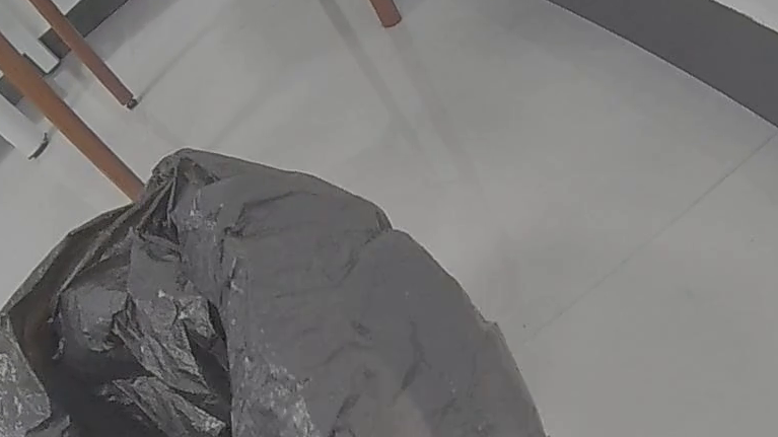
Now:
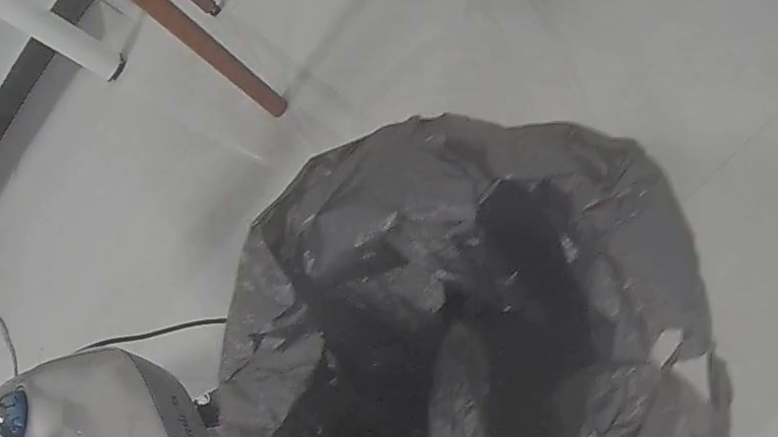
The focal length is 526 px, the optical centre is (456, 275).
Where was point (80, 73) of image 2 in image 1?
[8, 148]
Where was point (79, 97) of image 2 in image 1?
[4, 170]
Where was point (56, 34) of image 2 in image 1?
out of view
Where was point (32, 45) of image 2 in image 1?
out of view
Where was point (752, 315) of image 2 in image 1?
out of view
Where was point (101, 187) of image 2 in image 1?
out of view
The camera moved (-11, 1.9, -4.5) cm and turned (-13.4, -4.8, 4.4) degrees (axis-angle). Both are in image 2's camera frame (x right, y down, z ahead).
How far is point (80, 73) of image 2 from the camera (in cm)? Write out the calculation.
Match in image 1: (8, 148)
Lens distortion: too large to triangulate
Estimated depth ~ 109.9 cm
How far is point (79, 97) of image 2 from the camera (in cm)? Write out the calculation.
Match in image 1: (4, 170)
Lens distortion: too large to triangulate
Estimated depth ~ 105.7 cm
